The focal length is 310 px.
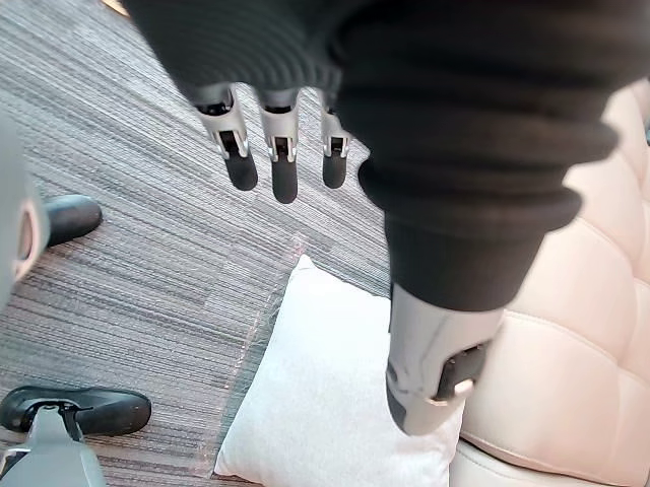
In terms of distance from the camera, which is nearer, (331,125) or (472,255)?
(472,255)

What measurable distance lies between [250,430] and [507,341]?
444mm

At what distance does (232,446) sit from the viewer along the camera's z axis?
1.774 feet

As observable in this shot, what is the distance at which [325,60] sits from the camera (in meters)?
0.063

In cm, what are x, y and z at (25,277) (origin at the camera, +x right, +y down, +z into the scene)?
(-46.9, 3.9, 46.9)

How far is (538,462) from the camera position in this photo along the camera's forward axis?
1.423ft

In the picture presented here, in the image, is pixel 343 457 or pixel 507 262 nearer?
pixel 507 262

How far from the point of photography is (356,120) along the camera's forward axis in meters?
0.063

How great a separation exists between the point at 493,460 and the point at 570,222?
52.8 centimetres

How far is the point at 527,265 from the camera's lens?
68 millimetres

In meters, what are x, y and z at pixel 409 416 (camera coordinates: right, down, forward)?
(0.026, 0.055, 0.103)

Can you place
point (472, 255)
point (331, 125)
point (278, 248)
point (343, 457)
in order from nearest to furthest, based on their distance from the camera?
point (472, 255) < point (331, 125) < point (343, 457) < point (278, 248)

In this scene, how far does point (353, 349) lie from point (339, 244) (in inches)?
12.65

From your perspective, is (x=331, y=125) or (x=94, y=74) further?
(x=94, y=74)

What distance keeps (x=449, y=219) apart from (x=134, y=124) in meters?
0.660

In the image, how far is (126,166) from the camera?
0.543m

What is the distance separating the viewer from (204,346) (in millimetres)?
581

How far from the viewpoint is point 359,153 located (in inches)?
30.66

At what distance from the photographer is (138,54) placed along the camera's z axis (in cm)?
56.9

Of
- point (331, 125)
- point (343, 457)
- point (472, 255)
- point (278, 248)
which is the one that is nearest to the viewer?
point (472, 255)

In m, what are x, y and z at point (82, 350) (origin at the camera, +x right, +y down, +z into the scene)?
(-0.401, 0.158, 0.495)

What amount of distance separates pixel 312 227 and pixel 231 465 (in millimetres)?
486

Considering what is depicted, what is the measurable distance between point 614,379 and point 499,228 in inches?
27.72
